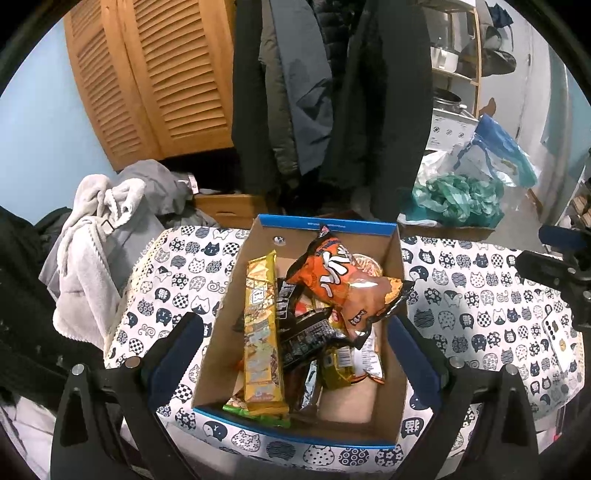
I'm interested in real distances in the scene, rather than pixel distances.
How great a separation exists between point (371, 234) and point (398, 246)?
5.3 centimetres

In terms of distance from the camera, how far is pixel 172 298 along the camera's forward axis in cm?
41.8

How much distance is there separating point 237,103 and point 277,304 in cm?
52.3

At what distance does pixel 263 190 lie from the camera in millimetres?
665

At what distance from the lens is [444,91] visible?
59.4 cm

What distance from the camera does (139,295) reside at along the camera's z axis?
0.402 meters

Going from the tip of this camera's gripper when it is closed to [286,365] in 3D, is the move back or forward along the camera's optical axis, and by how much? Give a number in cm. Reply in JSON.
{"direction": "forward", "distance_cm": 10.6}

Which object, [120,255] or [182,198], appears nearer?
[120,255]

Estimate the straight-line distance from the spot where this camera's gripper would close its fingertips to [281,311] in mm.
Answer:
166

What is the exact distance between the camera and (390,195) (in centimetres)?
49.4

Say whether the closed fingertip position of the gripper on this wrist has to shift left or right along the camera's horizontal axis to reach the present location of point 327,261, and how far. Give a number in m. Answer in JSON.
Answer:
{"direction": "right", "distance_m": 0.042}

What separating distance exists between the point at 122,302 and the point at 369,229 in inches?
20.39

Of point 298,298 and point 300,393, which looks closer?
point 300,393

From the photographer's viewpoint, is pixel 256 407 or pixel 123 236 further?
pixel 123 236

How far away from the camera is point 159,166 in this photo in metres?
0.682

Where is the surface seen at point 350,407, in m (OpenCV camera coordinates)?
(0.082, 0.230, 0.263)

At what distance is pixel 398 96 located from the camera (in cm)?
36.7

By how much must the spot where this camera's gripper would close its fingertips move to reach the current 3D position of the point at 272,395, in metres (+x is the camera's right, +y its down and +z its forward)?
(-0.020, 0.108, 0.056)

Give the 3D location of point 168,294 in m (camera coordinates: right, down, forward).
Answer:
(-0.265, 0.096, 0.421)

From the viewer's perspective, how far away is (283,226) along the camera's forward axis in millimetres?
376

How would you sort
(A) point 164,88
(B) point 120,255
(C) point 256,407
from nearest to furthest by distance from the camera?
1. (C) point 256,407
2. (B) point 120,255
3. (A) point 164,88

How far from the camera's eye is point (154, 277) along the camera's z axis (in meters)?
0.436

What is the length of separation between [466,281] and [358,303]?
0.300 meters

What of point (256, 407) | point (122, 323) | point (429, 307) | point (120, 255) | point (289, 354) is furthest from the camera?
point (120, 255)

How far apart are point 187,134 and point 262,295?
67.3cm

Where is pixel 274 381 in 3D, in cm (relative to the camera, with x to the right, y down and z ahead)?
(-1.9, 13.1, 19.7)

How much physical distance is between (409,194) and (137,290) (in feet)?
2.212
